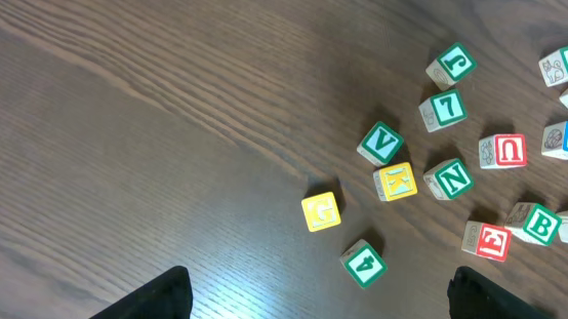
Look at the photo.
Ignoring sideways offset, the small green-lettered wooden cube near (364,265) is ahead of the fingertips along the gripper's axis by 160mm.
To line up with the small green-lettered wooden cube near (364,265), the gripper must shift right.
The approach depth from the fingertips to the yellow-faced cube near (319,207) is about 185mm.
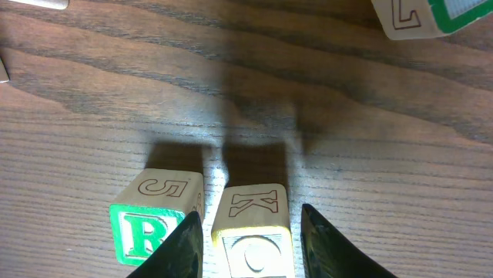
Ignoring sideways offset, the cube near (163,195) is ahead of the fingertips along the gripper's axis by 9mm.
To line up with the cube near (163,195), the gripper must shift left.
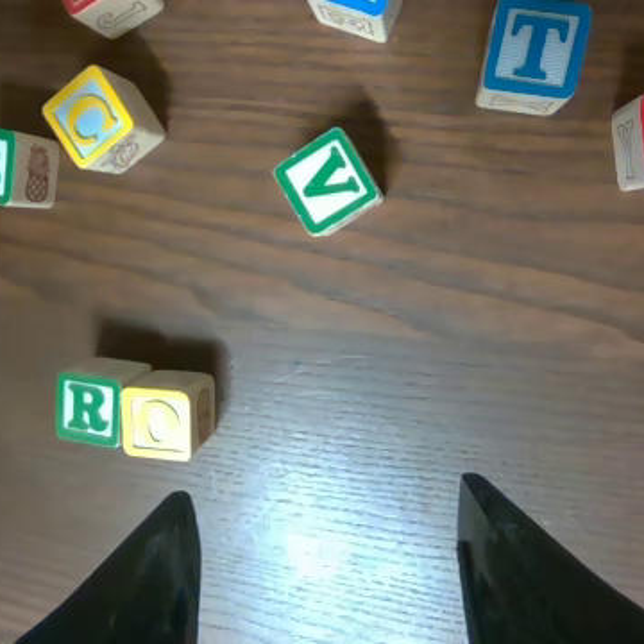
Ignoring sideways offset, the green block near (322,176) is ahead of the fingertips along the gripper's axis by 142mm.
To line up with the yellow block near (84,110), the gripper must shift left.
